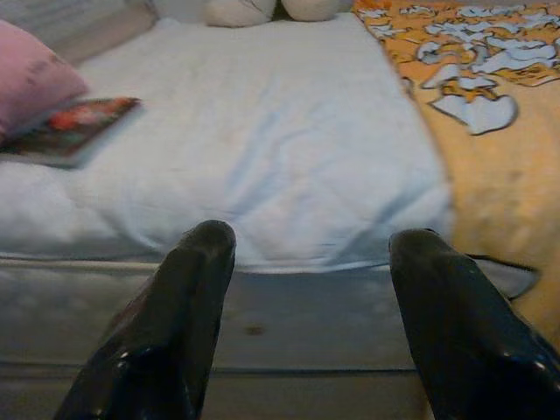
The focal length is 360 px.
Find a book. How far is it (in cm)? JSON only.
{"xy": [63, 140], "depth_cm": 52.2}
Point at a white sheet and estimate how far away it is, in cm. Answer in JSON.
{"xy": [278, 130], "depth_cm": 53.0}
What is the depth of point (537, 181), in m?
0.413
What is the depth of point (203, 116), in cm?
58.9
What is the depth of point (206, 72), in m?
0.799
